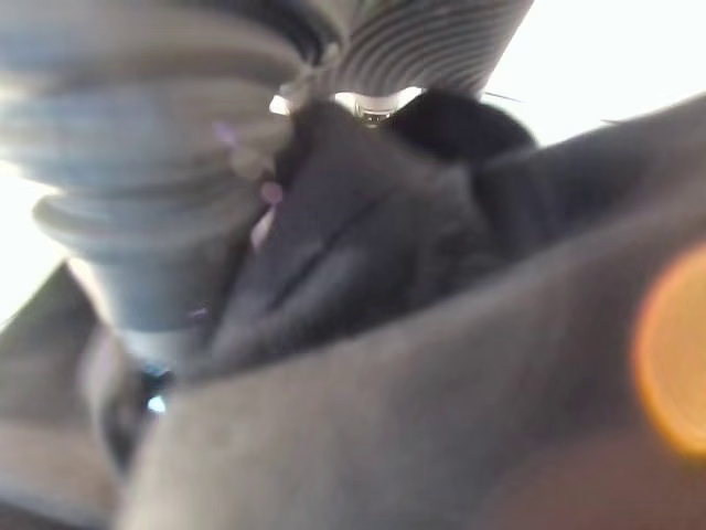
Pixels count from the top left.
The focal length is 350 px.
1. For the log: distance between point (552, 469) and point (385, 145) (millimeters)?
65 millimeters
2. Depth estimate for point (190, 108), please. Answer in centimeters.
5.8 centimeters
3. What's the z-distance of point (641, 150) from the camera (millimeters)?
70 millimeters
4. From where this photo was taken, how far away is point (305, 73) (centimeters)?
7.0 centimeters
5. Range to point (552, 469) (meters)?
0.052 meters
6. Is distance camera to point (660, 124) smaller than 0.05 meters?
No
